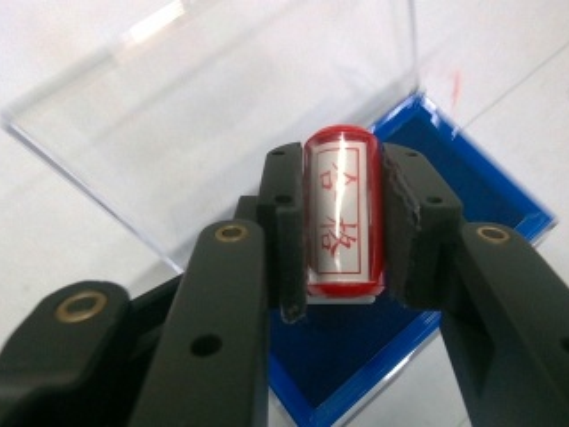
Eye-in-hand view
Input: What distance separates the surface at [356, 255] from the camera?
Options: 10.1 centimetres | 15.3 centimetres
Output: 10.1 centimetres
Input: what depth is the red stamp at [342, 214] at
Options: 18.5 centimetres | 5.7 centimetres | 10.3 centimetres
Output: 10.3 centimetres
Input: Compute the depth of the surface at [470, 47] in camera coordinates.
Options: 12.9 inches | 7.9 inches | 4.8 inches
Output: 7.9 inches
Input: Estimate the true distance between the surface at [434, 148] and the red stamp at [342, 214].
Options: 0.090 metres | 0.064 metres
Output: 0.090 metres
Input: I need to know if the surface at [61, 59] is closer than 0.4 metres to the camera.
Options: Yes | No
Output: Yes
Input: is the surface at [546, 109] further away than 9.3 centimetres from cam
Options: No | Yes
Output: Yes
